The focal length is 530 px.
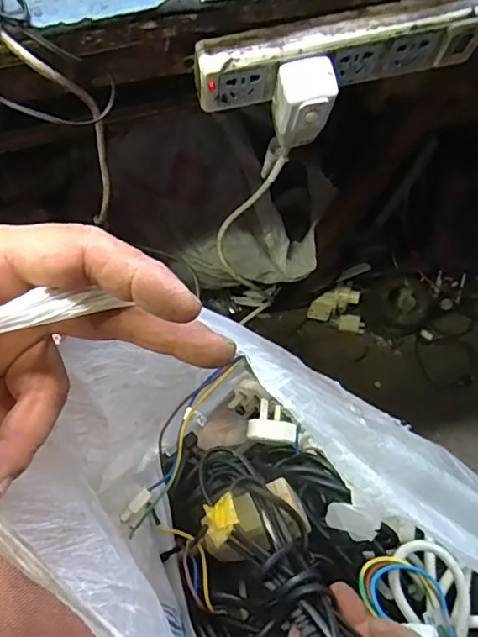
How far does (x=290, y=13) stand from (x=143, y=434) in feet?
1.014

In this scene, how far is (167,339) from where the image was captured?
0.216m

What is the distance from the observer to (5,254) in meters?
0.182

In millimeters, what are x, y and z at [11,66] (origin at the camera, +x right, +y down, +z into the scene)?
(-155, -170, 347)

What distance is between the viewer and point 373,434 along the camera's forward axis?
0.297 m

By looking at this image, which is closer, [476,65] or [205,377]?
[205,377]

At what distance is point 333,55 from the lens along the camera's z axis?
1.268 ft

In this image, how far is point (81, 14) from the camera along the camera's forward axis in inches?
12.96

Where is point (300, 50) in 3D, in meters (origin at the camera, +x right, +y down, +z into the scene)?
(0.041, -0.185, 0.376)

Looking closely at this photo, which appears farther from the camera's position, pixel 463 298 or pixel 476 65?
pixel 463 298

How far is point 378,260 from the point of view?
3.682ft

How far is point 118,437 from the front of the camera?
34.6 cm

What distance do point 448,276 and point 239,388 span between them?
2.633ft

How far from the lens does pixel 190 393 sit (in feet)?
1.323

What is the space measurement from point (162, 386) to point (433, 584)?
0.224m

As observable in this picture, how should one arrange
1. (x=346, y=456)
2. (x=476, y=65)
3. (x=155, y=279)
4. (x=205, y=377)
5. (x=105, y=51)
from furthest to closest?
1. (x=476, y=65)
2. (x=205, y=377)
3. (x=105, y=51)
4. (x=346, y=456)
5. (x=155, y=279)

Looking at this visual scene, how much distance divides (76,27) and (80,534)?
301 millimetres

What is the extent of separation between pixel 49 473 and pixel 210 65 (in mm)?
287

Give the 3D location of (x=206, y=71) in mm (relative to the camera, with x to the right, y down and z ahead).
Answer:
(-24, -170, 368)

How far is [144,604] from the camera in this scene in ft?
0.915

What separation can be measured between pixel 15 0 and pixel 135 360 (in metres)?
0.237

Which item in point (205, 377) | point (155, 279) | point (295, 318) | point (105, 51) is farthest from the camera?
point (295, 318)

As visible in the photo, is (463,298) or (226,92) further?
(463,298)
